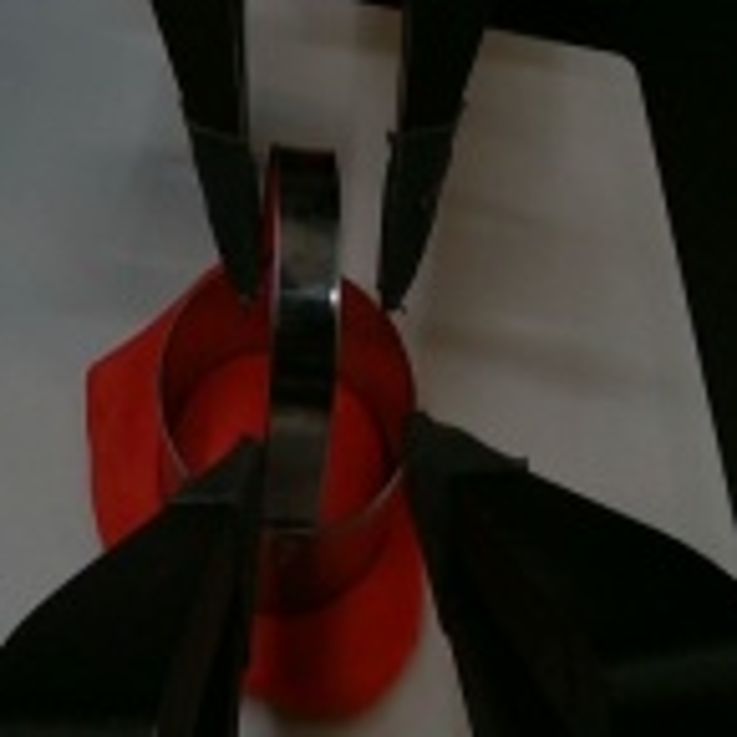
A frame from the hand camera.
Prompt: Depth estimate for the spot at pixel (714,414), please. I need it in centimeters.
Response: 23.7

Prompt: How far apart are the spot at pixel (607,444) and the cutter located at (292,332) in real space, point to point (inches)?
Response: 4.8

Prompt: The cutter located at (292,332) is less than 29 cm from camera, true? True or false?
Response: true

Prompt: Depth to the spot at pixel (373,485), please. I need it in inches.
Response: 7.4

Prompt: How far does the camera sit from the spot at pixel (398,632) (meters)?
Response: 0.180

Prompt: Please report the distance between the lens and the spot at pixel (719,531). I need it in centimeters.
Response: 21.7

